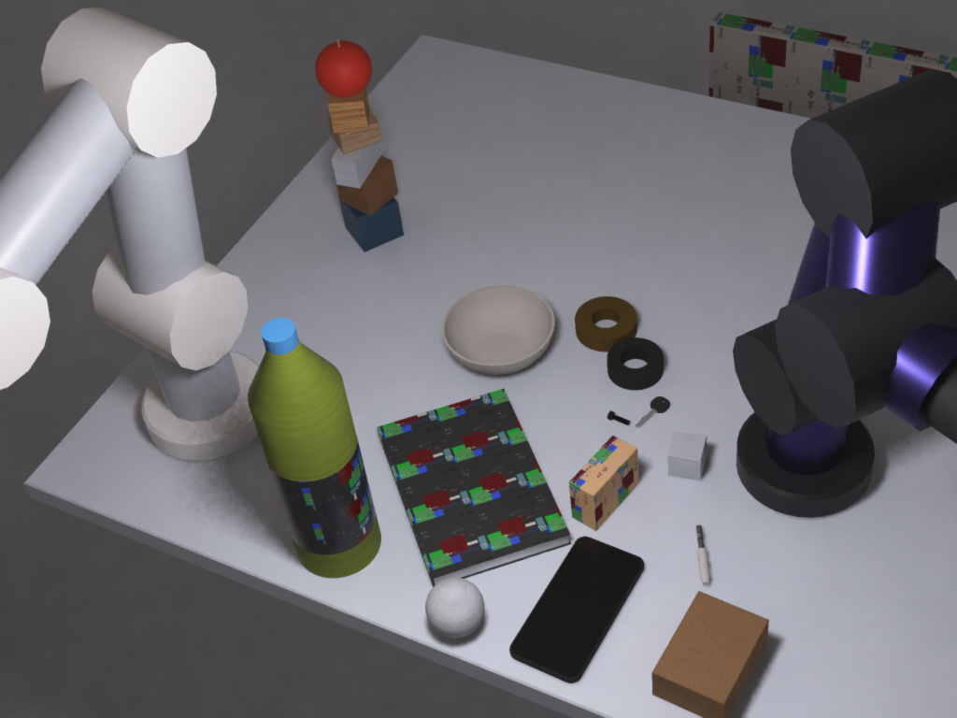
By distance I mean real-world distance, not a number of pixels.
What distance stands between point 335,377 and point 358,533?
0.628 feet

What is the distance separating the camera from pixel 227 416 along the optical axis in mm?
1571

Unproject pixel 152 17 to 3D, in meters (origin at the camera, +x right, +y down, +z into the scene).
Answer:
(-0.879, -0.922, 3.901)

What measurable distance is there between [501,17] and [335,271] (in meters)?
2.124

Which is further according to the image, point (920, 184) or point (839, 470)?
point (839, 470)

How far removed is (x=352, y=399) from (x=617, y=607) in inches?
16.05

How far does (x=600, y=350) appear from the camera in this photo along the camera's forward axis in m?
1.628

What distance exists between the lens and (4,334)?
1229 mm

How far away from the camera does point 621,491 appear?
1465mm

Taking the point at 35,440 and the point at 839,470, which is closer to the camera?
the point at 839,470

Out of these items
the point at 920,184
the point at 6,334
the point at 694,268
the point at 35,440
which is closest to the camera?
the point at 920,184

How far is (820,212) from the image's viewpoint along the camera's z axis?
1.138 m

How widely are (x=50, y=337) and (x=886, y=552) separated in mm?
2128

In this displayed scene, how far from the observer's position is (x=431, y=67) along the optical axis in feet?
6.703

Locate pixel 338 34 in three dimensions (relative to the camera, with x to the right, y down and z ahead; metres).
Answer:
(-0.363, -0.843, 3.754)

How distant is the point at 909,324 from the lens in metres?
1.078

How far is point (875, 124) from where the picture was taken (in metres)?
1.071
